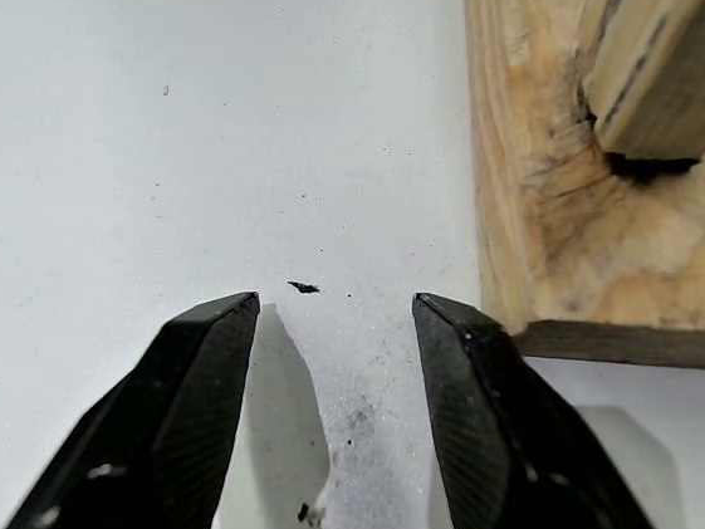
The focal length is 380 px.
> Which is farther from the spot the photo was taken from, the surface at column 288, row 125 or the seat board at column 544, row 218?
the surface at column 288, row 125
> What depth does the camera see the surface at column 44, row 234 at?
about 5.1 in
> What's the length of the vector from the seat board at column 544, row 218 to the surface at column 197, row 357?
about 3.0 in
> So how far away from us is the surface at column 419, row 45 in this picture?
about 6.2 in
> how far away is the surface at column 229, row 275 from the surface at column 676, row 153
about 4.5 in
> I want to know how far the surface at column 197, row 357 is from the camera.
about 2.6 in
